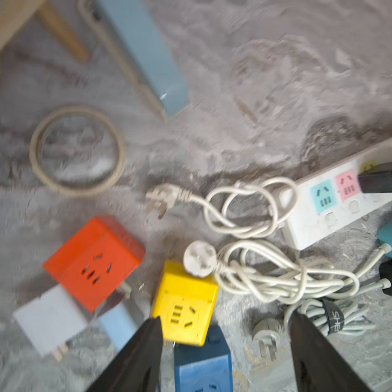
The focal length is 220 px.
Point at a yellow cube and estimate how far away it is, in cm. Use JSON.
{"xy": [184, 302], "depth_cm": 21.9}
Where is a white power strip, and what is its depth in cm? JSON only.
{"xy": [335, 206], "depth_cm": 29.8}
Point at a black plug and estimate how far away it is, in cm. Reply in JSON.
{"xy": [390, 174], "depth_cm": 26.3}
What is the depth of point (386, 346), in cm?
35.7
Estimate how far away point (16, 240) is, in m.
0.234
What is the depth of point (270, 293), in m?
0.278
